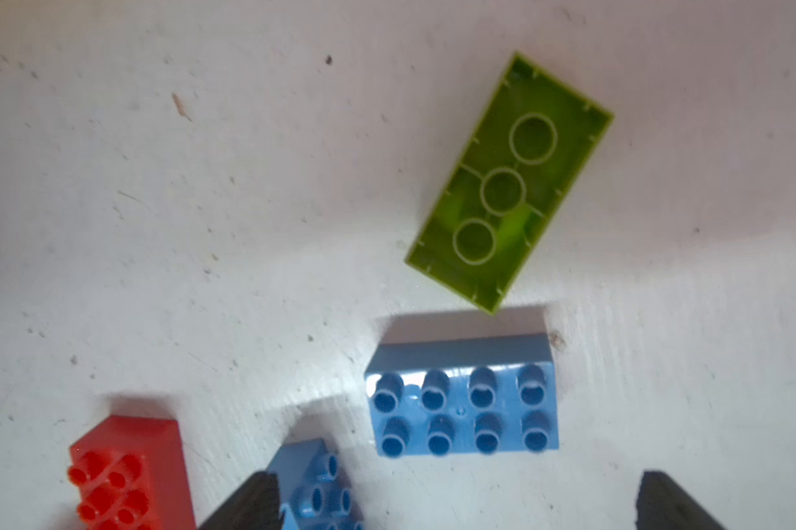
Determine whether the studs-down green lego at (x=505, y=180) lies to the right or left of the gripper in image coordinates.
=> Right
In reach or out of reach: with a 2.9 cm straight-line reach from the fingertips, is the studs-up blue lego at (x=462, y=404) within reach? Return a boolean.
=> False
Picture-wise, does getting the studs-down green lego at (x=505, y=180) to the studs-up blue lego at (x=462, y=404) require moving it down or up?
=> Down
